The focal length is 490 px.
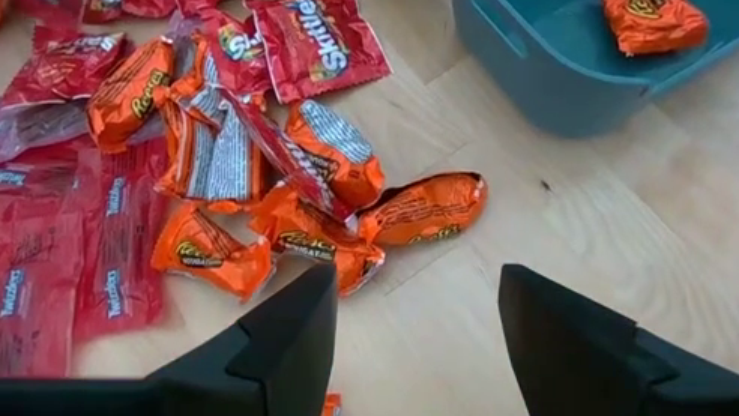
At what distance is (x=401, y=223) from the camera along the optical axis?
0.782 feet

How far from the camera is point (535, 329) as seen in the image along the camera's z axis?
0.285 ft

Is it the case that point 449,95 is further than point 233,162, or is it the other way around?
point 449,95

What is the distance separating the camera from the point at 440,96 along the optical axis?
288 millimetres

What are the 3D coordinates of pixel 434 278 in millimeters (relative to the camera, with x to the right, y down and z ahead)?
(34, 36, 251)

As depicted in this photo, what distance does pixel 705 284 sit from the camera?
23.6cm

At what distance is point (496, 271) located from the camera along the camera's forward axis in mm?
249

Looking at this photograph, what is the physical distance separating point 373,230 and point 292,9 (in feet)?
0.502

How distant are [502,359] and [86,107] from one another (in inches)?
11.08

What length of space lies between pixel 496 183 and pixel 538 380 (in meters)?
0.188

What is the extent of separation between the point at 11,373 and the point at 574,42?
359 mm

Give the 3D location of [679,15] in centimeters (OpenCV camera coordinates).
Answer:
(17.3, -10.7, 26.3)

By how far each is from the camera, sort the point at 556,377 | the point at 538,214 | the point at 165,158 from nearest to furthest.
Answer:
the point at 556,377
the point at 538,214
the point at 165,158

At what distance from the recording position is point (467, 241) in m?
0.256

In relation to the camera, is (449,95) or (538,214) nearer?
(538,214)

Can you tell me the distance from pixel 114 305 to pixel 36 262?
56 millimetres

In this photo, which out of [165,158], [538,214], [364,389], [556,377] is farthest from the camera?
[165,158]

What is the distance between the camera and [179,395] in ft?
0.122

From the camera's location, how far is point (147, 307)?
0.837 ft

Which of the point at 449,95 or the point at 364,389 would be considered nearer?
the point at 364,389

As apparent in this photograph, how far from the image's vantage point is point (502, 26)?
0.232 m

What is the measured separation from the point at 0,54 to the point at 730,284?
46.9 cm

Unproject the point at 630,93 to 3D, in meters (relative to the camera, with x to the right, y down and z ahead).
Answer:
(0.110, -0.048, 0.202)
